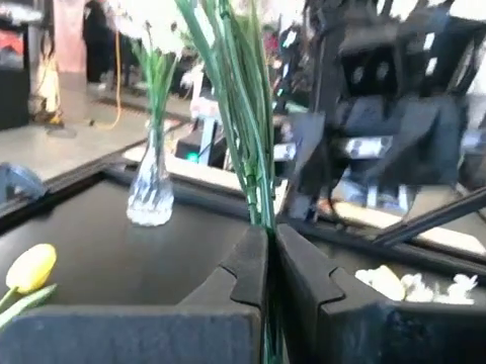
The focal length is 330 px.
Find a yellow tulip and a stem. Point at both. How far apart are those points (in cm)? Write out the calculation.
Yellow tulip: at (28, 273), depth ≈ 31.6 cm
Stem: at (12, 289), depth ≈ 30.9 cm
Gap across the image ≈ 1.8 cm
Depth gap = 31.6 - 30.9 = 0.7 cm
Distance = sqrt(gap across the image^2 + depth gap^2) = sqrt(1.8^2 + 0.7^2) = 1.9 cm
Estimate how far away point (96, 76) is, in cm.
453.7
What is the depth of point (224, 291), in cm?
6.3
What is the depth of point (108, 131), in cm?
370.8
